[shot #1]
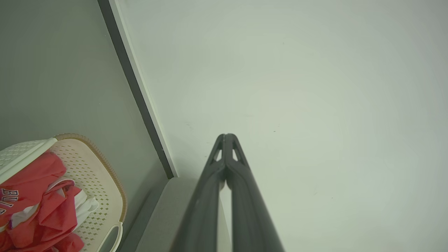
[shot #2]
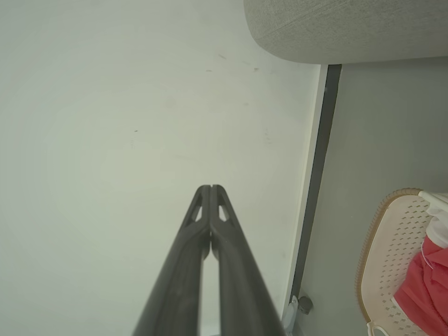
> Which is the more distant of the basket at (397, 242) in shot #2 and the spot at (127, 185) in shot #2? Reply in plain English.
Given the basket at (397, 242) in shot #2 and the spot at (127, 185) in shot #2, the farther one from the lens is the spot at (127, 185) in shot #2.
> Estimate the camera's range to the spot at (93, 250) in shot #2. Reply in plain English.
The estimated depth of the spot at (93, 250) in shot #2 from the camera is 739 mm.
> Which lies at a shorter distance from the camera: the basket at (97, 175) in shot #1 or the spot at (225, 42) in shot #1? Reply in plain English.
The basket at (97, 175) in shot #1 and the spot at (225, 42) in shot #1 differ in depth, and the closer of them is the basket at (97, 175) in shot #1.
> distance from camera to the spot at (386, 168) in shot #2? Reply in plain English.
Looking through the camera, the spot at (386, 168) in shot #2 is about 527 mm away.
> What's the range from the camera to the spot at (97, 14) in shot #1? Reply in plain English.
The spot at (97, 14) in shot #1 lies at roughly 524 mm from the camera.
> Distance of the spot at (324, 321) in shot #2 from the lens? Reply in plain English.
The range from the camera to the spot at (324, 321) in shot #2 is 776 mm.
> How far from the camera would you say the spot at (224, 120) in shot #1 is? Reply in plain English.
The spot at (224, 120) in shot #1 is at a depth of 710 mm.
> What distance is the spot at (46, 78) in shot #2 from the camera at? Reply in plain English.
The spot at (46, 78) in shot #2 has a depth from the camera of 542 mm.
